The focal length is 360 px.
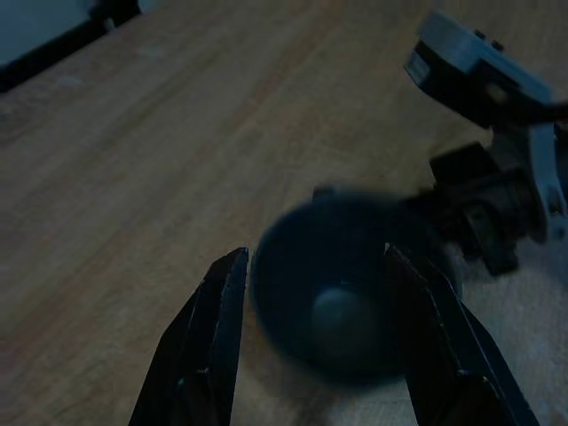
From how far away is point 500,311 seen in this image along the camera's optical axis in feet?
0.698

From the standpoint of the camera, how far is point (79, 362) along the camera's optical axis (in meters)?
0.209

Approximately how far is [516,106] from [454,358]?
5.46 inches

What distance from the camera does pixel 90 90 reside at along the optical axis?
1.228 feet

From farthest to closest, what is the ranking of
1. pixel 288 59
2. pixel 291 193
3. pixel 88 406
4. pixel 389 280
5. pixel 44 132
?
pixel 288 59, pixel 44 132, pixel 291 193, pixel 88 406, pixel 389 280

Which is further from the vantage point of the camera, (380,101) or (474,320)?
(380,101)

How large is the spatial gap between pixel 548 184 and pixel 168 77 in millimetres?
354

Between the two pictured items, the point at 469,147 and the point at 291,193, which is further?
the point at 291,193

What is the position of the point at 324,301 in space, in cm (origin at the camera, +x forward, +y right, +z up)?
(21.8, 2.2, -5.4)

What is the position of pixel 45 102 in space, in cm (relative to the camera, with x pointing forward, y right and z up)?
(36.4, -24.7, 11.1)

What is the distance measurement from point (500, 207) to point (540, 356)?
0.091 metres

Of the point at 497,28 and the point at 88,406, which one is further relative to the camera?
the point at 497,28

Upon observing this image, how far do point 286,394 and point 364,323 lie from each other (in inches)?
2.30

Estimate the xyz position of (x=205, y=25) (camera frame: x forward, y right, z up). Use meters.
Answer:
(0.447, -0.103, 0.231)

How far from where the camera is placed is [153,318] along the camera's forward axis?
0.223m

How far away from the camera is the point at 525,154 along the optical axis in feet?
0.540

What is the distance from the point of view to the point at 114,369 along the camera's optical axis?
0.206 meters

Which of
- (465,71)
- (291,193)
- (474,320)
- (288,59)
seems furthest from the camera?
(288,59)

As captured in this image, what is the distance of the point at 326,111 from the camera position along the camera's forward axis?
0.339m

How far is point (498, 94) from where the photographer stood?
161 millimetres

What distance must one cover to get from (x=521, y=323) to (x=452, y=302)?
0.172m

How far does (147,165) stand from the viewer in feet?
1.003

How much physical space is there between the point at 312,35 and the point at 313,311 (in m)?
0.341
